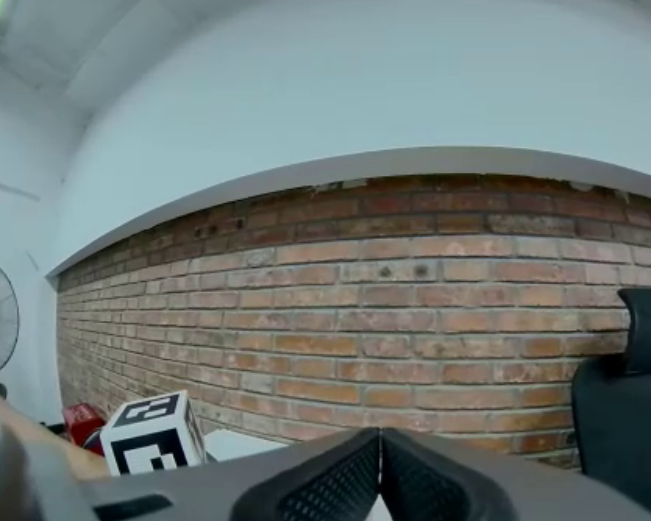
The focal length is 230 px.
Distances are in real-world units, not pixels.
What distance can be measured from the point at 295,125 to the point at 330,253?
1.063 ft

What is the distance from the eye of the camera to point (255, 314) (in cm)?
64.3

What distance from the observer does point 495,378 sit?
1.219ft

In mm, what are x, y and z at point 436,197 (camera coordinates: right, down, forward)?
(255, -160, 525)

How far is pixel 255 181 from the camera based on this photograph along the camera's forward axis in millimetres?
610

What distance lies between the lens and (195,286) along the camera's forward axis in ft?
2.509

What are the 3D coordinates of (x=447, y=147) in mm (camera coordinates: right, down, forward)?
(223, -232, 412)

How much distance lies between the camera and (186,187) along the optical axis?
68.3cm

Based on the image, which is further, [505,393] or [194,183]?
[194,183]

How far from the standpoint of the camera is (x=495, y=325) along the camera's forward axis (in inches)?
15.81

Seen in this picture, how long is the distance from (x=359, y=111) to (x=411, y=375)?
603mm

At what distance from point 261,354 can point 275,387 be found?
9.4 cm

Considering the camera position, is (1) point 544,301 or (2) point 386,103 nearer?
(1) point 544,301

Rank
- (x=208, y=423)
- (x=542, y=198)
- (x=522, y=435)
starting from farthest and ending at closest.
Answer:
(x=208, y=423), (x=542, y=198), (x=522, y=435)

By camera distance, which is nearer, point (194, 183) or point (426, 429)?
point (426, 429)

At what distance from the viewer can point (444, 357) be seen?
1.409 ft

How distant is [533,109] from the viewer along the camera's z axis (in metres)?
0.358

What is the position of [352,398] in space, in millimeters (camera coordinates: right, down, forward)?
(50, 316, 486)

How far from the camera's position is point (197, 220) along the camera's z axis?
32.85 inches

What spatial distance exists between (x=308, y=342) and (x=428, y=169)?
49.1 centimetres

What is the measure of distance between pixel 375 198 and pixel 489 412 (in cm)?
57.4

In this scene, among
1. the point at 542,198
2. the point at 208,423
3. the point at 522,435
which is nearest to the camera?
the point at 522,435

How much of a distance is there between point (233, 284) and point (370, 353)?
1.450ft
